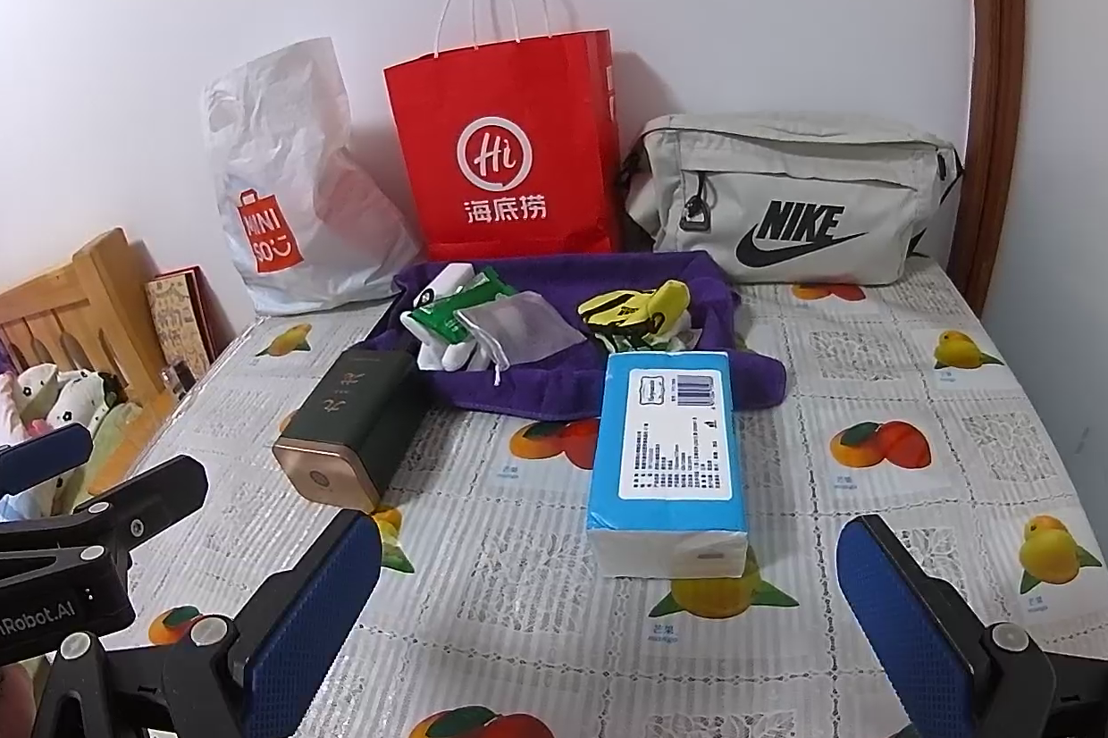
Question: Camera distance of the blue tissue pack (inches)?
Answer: 12.0 inches

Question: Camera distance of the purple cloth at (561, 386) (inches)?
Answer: 16.8 inches

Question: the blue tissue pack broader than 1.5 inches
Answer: yes

